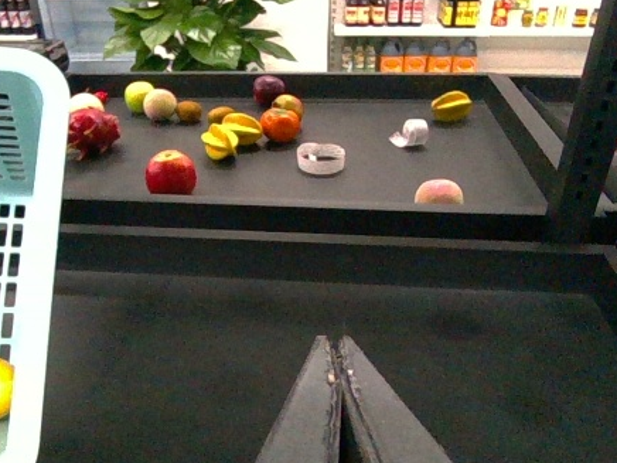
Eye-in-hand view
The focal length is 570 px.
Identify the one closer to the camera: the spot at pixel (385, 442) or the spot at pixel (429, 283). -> the spot at pixel (385, 442)
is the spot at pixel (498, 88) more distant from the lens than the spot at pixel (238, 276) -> yes
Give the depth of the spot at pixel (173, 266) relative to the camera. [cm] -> 82.7 cm
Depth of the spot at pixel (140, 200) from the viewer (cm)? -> 89.6 cm
